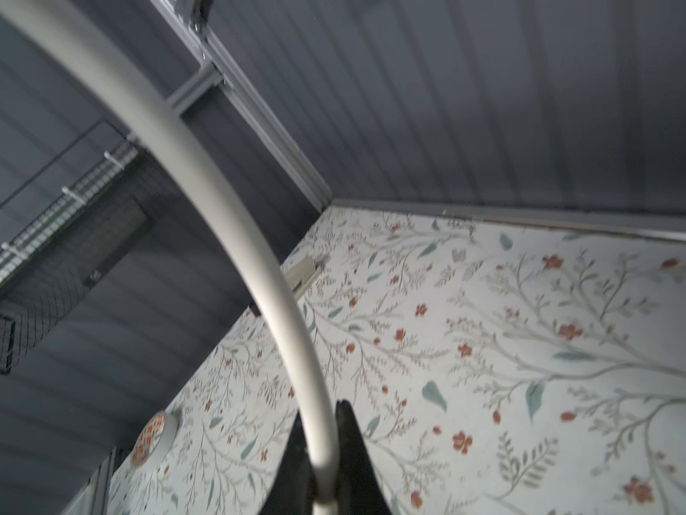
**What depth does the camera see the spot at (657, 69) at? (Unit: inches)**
8.6

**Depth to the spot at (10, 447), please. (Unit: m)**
0.523

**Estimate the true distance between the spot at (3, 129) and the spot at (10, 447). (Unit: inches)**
21.5

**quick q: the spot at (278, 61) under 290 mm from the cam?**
No

